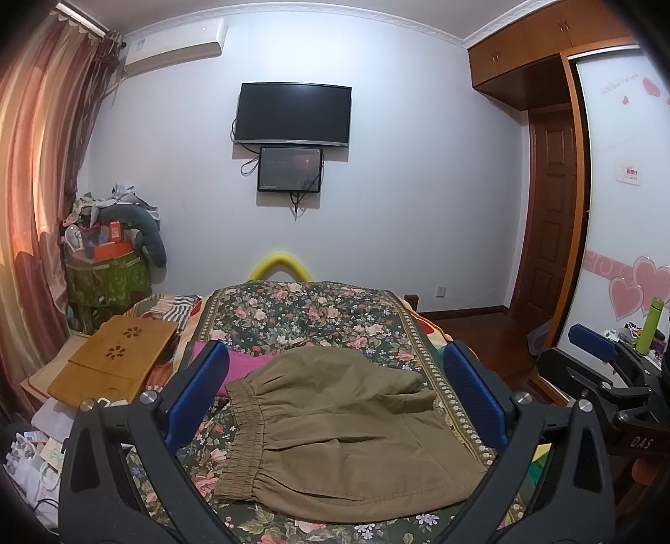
Say which is nearer to the lens: point [518, 346] or the floral bedspread at [310, 310]. Reply in plain English. Not visible? Then just say 'NOT_FOUND'.
I'd say the floral bedspread at [310, 310].
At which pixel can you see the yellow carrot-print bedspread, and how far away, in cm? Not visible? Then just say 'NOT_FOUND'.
NOT_FOUND
